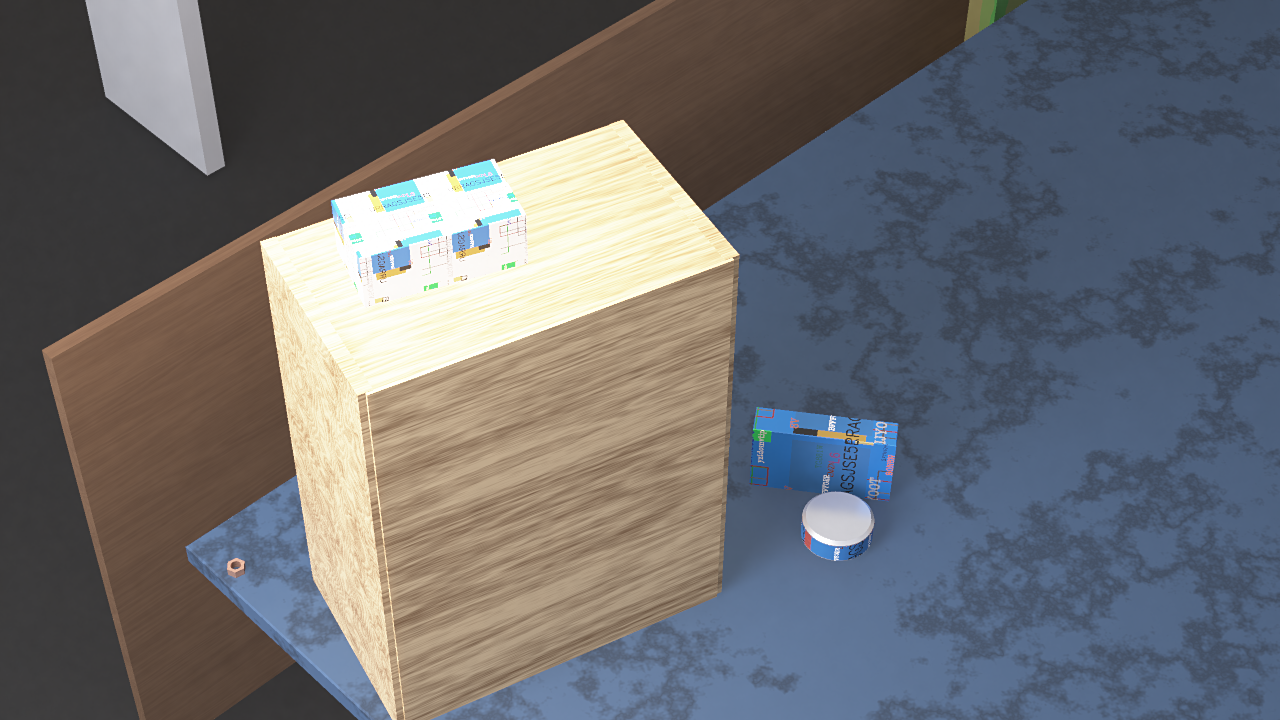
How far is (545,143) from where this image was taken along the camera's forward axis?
117.93 inches

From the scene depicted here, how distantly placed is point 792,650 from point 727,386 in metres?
0.365

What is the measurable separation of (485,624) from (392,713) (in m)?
0.155

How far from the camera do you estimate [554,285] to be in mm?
2093

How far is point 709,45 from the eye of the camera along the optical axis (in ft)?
10.360

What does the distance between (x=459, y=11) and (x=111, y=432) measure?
1.926 metres

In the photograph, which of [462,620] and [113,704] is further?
[113,704]

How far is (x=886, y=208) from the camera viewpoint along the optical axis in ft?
9.775

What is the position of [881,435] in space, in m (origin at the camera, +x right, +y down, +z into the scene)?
(0.284, 0.089, 2.538)

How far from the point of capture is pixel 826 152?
306.5 centimetres

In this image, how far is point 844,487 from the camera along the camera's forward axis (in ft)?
8.497

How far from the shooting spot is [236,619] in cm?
305.7

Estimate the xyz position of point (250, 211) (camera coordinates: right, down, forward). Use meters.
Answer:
(-0.714, -0.272, 3.948)

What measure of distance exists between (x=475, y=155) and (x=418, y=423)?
3.003 ft

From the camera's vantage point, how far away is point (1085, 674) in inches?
95.08

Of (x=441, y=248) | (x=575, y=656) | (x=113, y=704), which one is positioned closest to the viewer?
(x=441, y=248)
